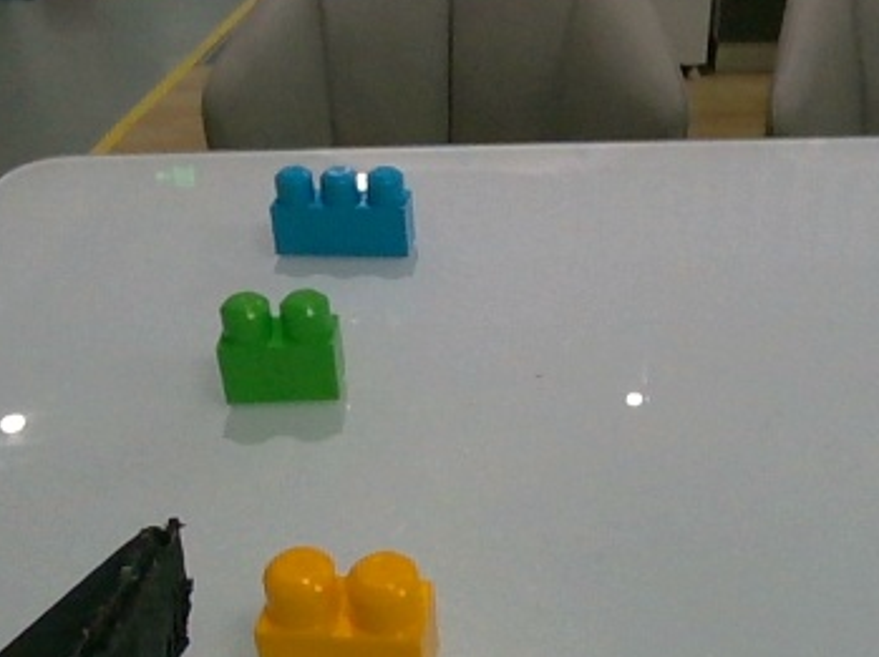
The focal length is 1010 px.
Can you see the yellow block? Yes.
